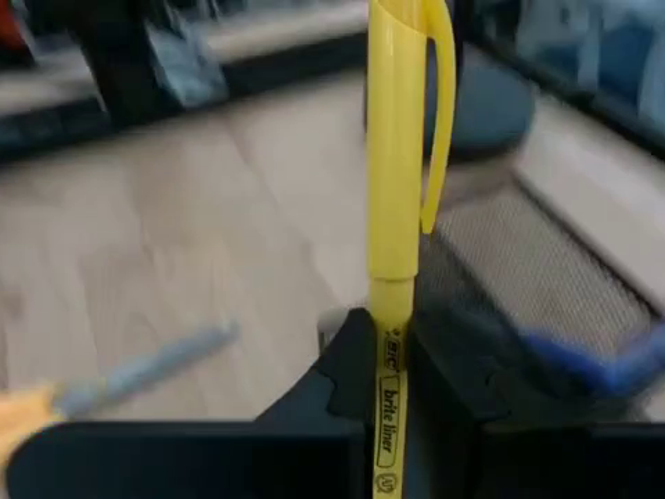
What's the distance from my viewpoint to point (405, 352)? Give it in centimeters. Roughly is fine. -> Depth: 9 cm.
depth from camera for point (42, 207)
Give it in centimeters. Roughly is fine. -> The camera is 34 cm from point (42, 207).
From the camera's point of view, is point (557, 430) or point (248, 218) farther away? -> Looks like point (248, 218).
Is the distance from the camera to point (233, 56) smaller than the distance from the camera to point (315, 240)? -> Nope
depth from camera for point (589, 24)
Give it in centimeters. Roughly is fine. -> 121 cm or so.
